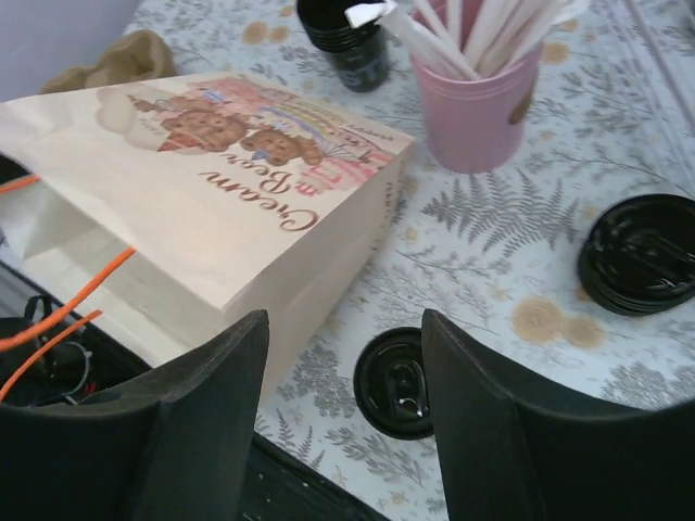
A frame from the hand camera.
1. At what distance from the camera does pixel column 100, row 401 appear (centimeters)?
7.3 cm
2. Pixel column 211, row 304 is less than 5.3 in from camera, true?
no
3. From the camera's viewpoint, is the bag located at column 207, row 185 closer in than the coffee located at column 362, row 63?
yes
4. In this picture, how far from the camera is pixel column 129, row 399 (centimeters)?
7.3 cm
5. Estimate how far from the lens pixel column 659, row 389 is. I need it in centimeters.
37.3 cm
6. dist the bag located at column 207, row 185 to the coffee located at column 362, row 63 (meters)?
0.274 m
